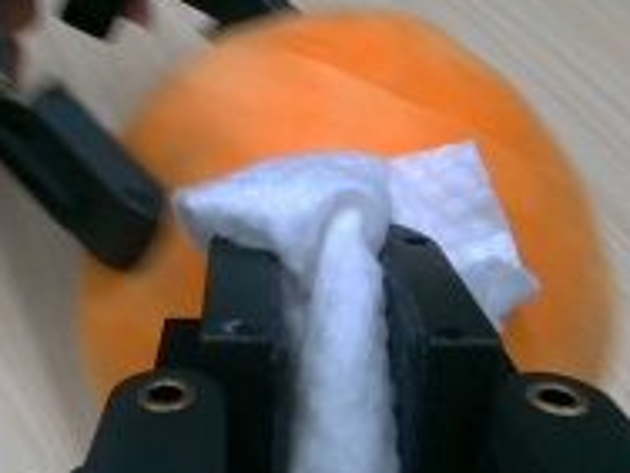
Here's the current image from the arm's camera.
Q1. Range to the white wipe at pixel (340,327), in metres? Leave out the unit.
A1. 0.086

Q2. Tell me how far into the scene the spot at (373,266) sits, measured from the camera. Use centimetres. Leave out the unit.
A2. 9.2

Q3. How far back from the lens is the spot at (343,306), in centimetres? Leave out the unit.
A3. 8.7

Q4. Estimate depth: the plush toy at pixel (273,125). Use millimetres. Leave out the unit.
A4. 124

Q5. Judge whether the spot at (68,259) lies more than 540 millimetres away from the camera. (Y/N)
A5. N

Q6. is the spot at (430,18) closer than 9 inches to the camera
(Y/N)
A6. N

